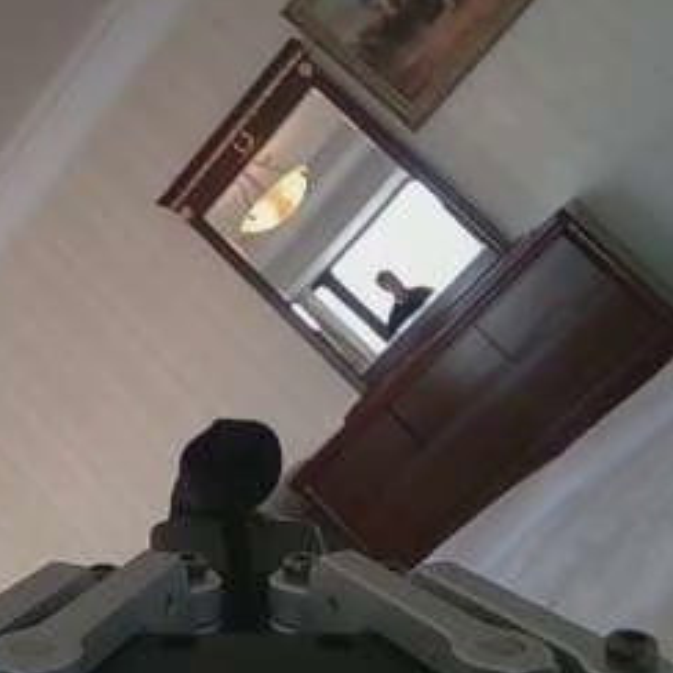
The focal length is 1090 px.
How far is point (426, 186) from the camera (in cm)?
350.2
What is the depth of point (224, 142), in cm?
370.6
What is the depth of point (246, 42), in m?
3.711
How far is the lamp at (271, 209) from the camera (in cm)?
372.6
